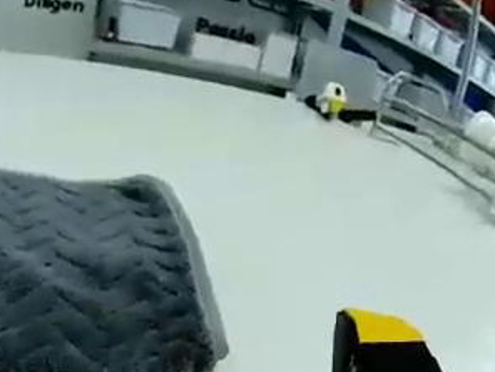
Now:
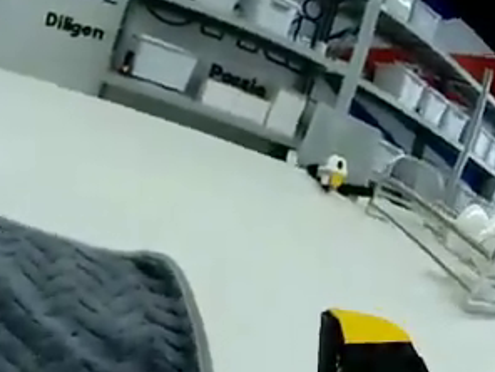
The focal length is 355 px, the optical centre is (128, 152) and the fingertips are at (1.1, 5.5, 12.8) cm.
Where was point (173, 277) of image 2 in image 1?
[160, 198]
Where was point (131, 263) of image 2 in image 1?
[115, 191]
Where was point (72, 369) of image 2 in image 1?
[45, 301]
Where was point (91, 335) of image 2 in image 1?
[69, 265]
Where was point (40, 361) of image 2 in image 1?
[10, 296]
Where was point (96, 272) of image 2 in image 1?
[75, 202]
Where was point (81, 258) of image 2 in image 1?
[59, 192]
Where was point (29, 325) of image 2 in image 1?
out of view
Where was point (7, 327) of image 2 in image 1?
out of view
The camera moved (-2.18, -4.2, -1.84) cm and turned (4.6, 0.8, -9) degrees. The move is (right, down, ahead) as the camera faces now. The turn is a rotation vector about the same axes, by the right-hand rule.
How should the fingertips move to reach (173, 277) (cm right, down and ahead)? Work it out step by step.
In image 1: (160, 198)
Lens distortion: too large to triangulate
Estimated depth ≈ 24.6 cm
Right of the camera ≈ 3.2 cm
Down from the camera ≈ 9.2 cm
From the fingertips = (right, down, depth) - fingertips = (3.2, 9.2, 24.6) - (1.1, 5.5, 12.8) = (2.1, 3.7, 11.8) cm
Between the fingers? no
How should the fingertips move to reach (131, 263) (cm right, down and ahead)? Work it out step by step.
In image 1: (115, 191)
Lens distortion: too large to triangulate
Estimated depth ≈ 27.2 cm
Right of the camera ≈ 0.2 cm
Down from the camera ≈ 8.9 cm
From the fingertips = (right, down, depth) - fingertips = (0.2, 8.9, 27.2) - (1.1, 5.5, 12.8) = (-0.9, 3.4, 14.4) cm
Between the fingers? no
